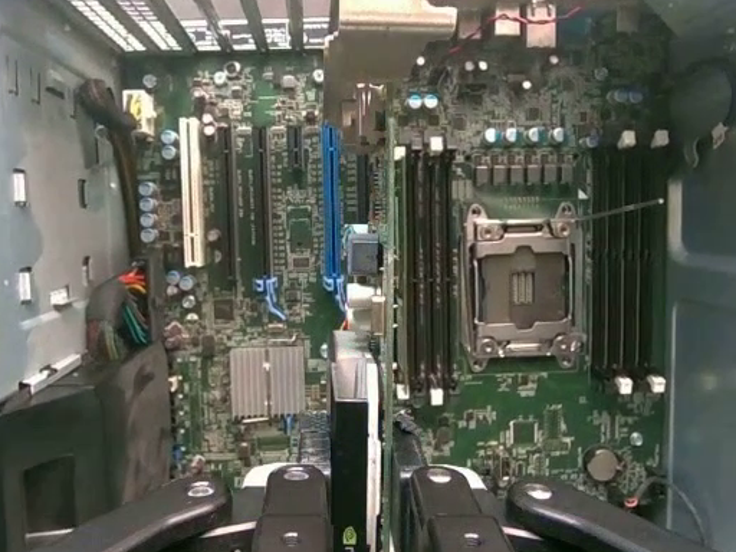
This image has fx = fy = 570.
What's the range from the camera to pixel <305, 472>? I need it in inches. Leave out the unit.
4.3
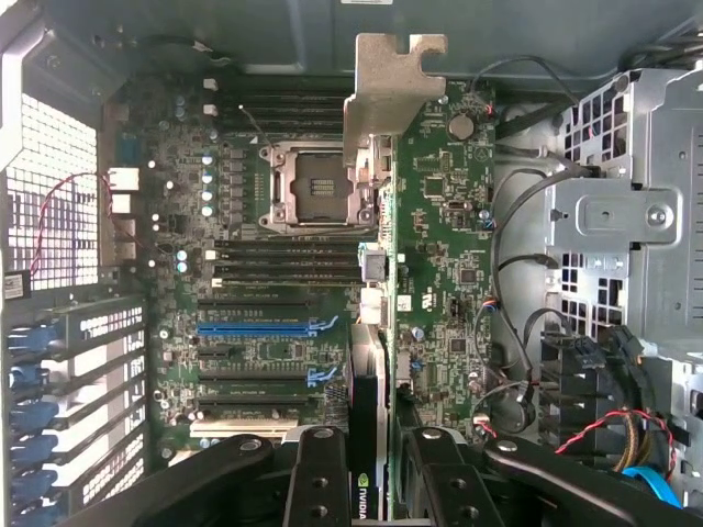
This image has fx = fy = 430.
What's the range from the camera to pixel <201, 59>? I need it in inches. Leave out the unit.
12.8
